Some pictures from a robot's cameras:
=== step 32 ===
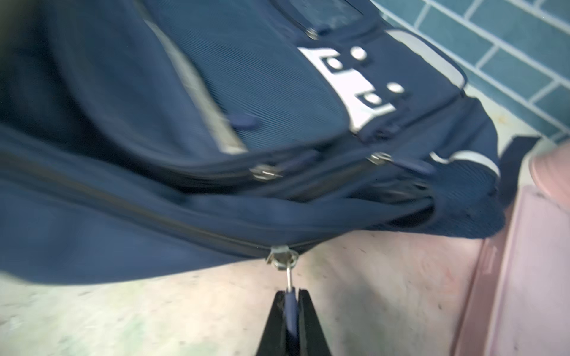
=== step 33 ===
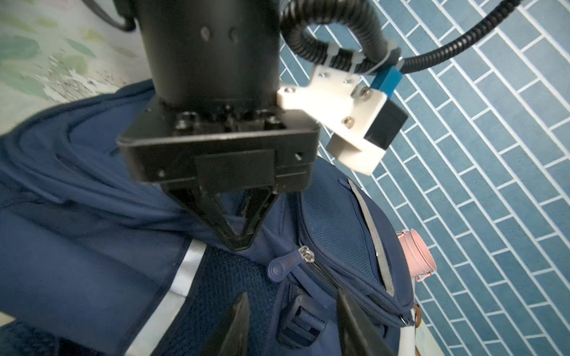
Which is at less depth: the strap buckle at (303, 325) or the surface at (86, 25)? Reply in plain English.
The strap buckle at (303, 325) sits closer.
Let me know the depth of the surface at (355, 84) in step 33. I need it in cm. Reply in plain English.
About 12.1 cm from the camera.
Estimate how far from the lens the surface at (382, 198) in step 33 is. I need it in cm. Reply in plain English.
Its depth is about 59.9 cm.
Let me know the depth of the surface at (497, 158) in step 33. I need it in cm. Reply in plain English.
Close to 45.7 cm.
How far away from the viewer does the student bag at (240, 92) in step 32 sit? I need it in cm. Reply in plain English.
13.5 cm from the camera.
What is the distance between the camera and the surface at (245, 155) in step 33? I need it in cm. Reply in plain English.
About 7.2 cm.
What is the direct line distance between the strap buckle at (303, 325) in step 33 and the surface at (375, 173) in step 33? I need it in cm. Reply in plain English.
53.6 cm or so.
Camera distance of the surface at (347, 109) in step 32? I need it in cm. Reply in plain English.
I'd say 15.8 cm.
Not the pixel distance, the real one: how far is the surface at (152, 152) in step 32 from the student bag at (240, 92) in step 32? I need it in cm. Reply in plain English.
Approximately 6.9 cm.
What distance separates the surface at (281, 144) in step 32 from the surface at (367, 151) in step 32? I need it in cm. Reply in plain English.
The distance is about 6.6 cm.
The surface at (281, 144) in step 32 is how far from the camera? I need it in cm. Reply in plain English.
Estimated at 12.1 cm.
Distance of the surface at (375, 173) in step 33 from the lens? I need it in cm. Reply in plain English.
Maybe 60.0 cm.
